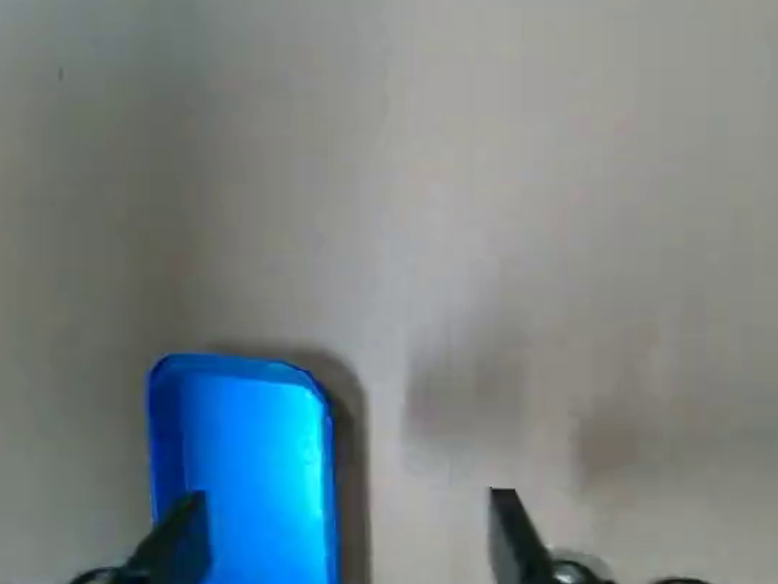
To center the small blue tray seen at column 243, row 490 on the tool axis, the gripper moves 4.7 centimeters left and 2.7 centimeters down.
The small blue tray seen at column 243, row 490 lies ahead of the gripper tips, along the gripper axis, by 6.4 centimeters.
